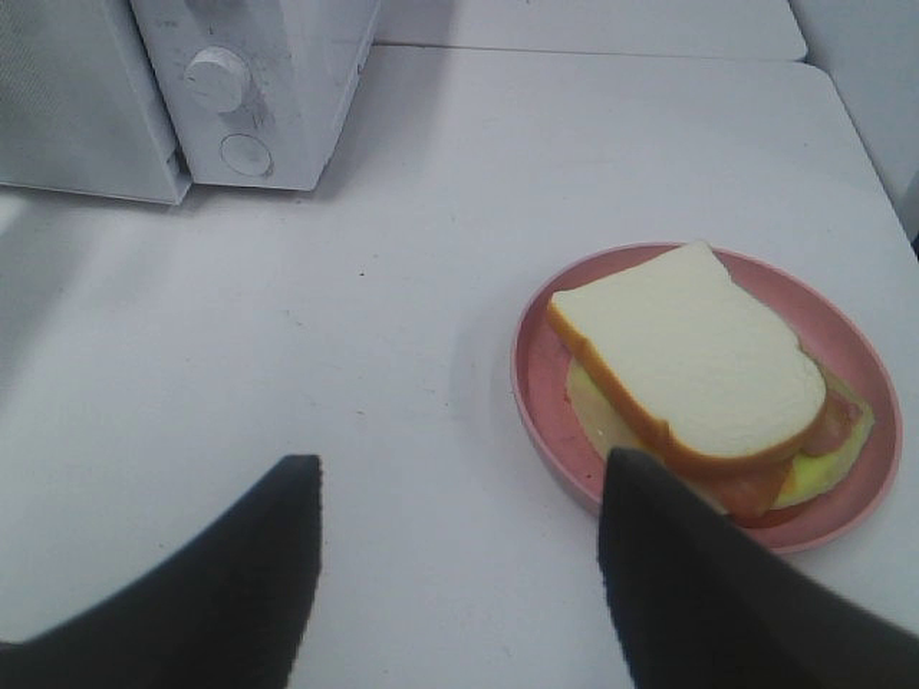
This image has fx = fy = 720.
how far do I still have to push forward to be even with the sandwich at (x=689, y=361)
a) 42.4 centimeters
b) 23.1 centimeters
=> b) 23.1 centimeters
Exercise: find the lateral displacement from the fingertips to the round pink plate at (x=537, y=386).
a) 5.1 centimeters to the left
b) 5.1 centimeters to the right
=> b) 5.1 centimeters to the right
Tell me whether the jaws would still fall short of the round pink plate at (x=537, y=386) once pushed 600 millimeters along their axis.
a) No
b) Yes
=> a) No
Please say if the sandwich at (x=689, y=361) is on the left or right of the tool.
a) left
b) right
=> b) right
